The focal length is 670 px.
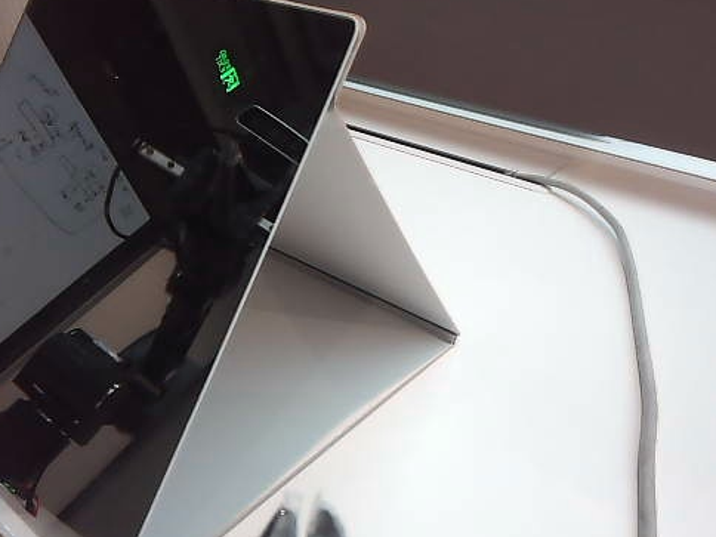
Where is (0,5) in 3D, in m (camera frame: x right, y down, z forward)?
(-0.421, -0.311, 0.798)

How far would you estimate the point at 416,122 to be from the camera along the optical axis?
0.778m

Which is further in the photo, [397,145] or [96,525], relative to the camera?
[397,145]

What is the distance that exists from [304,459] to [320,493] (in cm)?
2.0

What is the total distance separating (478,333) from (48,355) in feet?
0.792

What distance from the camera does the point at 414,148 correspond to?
694 millimetres

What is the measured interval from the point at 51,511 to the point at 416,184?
419 millimetres

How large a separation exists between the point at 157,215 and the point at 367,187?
86 mm

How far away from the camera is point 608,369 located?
39.2cm

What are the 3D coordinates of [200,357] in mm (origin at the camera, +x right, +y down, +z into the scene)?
(-59, 33, 252)

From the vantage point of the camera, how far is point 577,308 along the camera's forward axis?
0.446 metres

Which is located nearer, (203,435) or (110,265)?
(110,265)

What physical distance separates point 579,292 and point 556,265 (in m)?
0.036

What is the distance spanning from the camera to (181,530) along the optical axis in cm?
27.9

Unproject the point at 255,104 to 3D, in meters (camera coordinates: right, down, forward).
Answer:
(-0.038, -0.061, 0.248)

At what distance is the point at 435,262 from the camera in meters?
0.491

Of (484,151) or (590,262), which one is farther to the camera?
(484,151)

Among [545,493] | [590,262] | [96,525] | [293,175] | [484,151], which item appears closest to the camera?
[293,175]

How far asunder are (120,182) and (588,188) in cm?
46.6

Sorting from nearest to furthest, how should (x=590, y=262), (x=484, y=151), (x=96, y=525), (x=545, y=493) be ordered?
(x=96, y=525) → (x=545, y=493) → (x=590, y=262) → (x=484, y=151)

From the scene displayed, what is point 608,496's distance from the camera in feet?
1.016

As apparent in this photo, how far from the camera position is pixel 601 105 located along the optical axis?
2.265 feet

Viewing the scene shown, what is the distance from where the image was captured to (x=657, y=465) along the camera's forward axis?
12.86 inches
